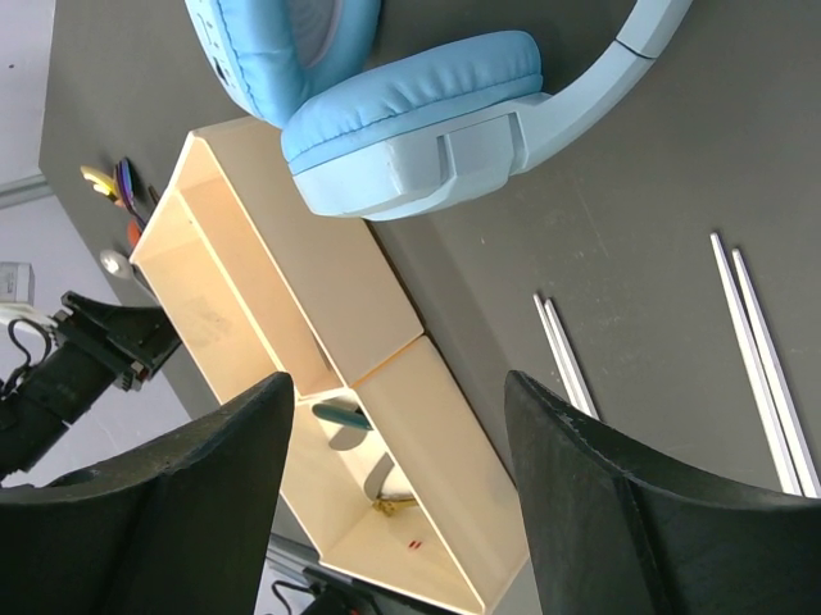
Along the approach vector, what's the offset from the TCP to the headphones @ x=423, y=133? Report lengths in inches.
3 inches
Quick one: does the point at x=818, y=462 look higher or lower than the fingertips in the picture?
Lower
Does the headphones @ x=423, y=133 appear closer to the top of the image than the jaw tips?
Yes
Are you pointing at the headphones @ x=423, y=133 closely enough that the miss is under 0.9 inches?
No
